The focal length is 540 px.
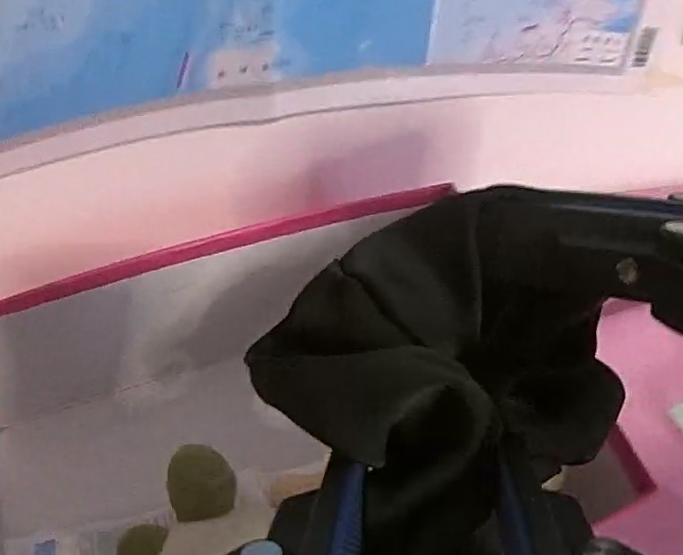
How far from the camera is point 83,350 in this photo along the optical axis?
0.24 m

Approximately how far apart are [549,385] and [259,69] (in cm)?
18.5

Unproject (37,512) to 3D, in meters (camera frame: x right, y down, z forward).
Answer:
(-0.162, 0.114, 0.227)

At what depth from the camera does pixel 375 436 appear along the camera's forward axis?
3.85 inches

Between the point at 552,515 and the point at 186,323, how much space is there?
215 millimetres

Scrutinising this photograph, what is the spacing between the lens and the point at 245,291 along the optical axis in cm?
26.2

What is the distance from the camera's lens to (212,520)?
0.610 feet

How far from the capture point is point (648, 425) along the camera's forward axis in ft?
0.90

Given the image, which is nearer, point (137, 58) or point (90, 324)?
point (137, 58)

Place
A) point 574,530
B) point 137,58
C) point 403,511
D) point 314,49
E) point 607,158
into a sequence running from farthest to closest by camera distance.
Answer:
point 607,158 > point 314,49 > point 137,58 > point 403,511 > point 574,530

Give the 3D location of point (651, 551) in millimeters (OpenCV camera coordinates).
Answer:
(158, 144, 221)

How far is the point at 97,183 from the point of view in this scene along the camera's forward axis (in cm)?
24.4

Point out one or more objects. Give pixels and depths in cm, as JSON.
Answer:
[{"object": "pink cloth", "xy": [658, 372], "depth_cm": 30.1}, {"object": "black scrunchie", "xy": [442, 371], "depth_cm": 10.0}, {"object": "green-and-white plush", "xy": [201, 480], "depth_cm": 18.9}]

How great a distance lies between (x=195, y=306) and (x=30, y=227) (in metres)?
0.10

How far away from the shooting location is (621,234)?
0.09 m

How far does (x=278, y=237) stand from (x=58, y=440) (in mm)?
164

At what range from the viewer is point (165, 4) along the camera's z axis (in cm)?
19.4

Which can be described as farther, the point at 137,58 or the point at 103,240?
the point at 103,240
